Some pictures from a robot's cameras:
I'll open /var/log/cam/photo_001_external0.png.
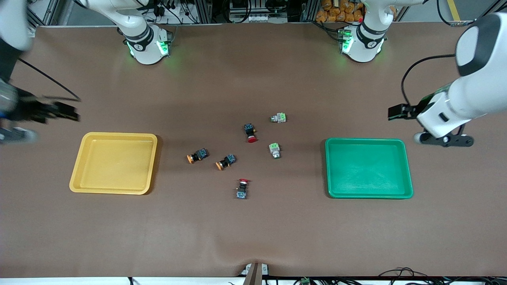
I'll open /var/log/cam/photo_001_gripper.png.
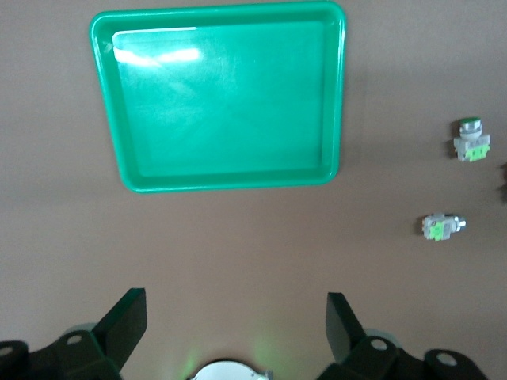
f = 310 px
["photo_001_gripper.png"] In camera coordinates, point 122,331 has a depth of 12.5 cm.
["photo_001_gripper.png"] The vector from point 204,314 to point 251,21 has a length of 52.4 cm.
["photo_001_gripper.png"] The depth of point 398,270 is 58.5 cm.
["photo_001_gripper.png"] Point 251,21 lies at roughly 41.0 cm from the camera.
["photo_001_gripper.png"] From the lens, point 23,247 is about 54.2 cm away.
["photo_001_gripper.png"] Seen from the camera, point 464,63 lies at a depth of 44.5 cm.
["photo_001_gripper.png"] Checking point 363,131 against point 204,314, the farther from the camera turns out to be point 204,314.
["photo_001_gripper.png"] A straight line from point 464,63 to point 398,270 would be 36.7 cm long.
